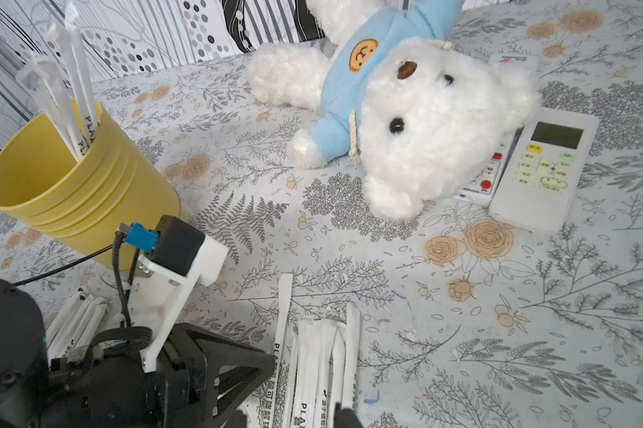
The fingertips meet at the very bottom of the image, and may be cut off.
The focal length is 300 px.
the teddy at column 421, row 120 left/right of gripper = right
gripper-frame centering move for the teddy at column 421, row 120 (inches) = 4.0 to the right / 2.9 up
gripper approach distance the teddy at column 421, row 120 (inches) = 7.6
